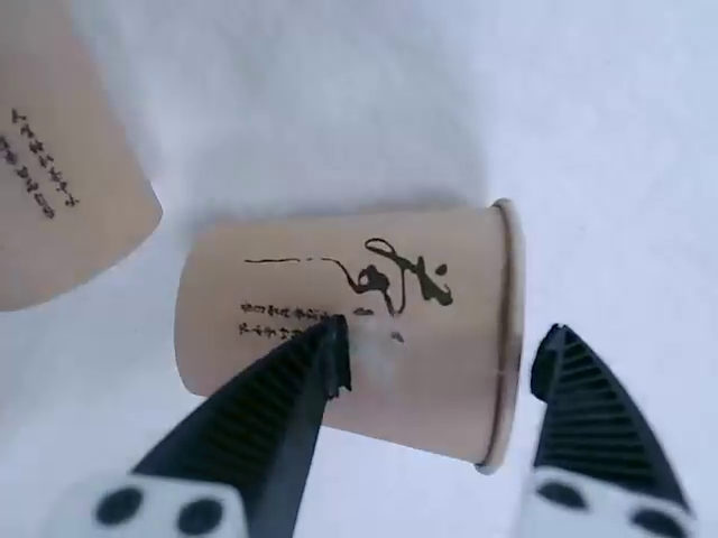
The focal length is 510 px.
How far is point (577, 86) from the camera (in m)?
0.15
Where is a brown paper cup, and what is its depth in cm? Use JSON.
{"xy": [424, 285], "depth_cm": 13.2}
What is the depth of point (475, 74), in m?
0.15
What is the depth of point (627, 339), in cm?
19.6
